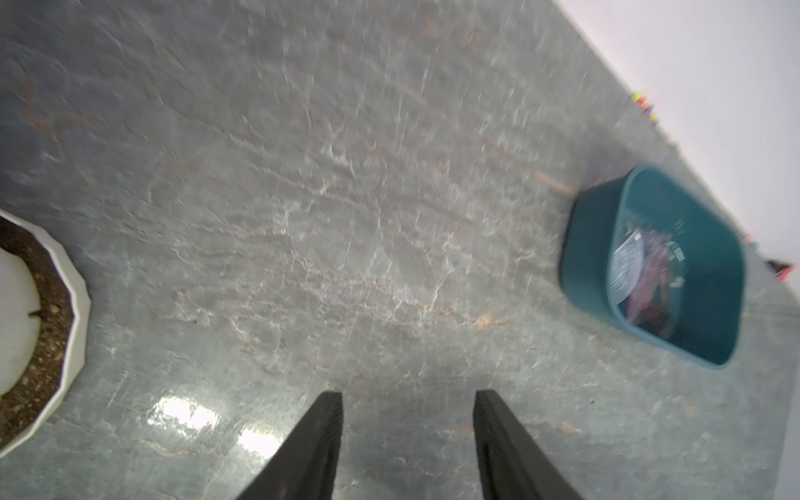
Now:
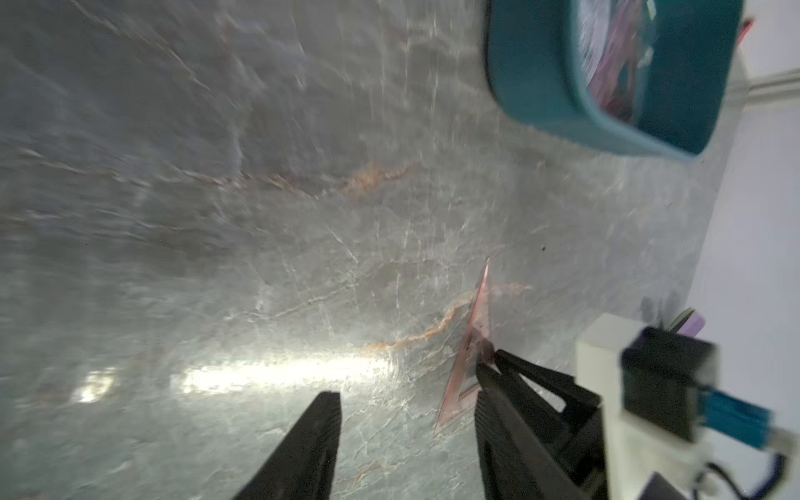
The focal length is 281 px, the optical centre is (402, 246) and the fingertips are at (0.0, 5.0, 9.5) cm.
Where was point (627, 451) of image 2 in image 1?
out of view
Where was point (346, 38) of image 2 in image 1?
[490, 254]
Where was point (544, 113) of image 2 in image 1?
[593, 310]
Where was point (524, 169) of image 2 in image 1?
[580, 338]
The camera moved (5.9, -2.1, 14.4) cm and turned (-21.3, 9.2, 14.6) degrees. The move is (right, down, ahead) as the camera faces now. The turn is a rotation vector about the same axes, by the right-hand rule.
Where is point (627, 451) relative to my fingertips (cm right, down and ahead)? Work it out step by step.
Match in image 1: out of view, so can't triangulate
Estimated depth ≈ 13.3 cm
Right of the camera ≈ 10.7 cm
Down from the camera ≈ 9.1 cm
From the fingertips = (right, down, depth) - fingertips = (10.7, 9.1, 13.3) - (0.0, 5.0, 9.5) = (10.7, 4.1, 3.8) cm
Between the fingers? no
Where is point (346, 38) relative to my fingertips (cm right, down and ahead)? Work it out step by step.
Match in image 1: (490, 254)
Lens distortion: small, but non-square pixels can throw off triangulation
Estimated depth ≈ 14.1 cm
Right of the camera ≈ -2.8 cm
Down from the camera ≈ -9.8 cm
From the fingertips = (right, down, depth) - fingertips = (-2.8, -9.8, 14.1) - (0.0, 5.0, 9.5) = (-2.8, -14.8, 4.6) cm
Between the fingers? no
